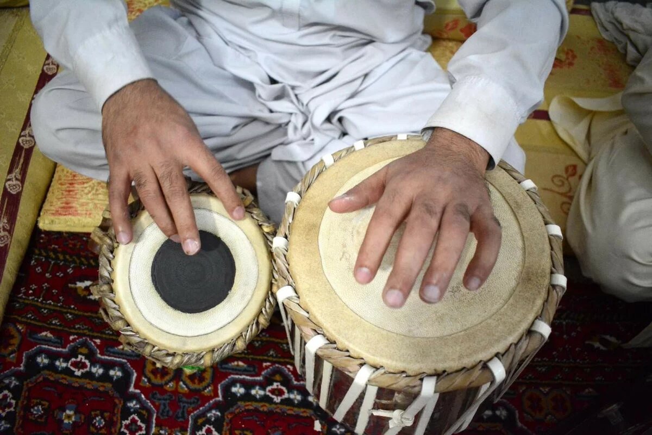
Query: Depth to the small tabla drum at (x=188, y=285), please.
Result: 25 in
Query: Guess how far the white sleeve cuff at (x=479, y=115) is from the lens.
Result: 24 in
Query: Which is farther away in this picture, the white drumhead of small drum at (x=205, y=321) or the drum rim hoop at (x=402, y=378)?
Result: The white drumhead of small drum
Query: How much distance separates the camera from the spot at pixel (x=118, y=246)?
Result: 25 in
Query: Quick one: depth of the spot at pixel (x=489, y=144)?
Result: 24 in
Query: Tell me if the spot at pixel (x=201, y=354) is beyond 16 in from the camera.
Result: Yes
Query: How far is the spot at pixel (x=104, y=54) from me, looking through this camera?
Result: 25 in
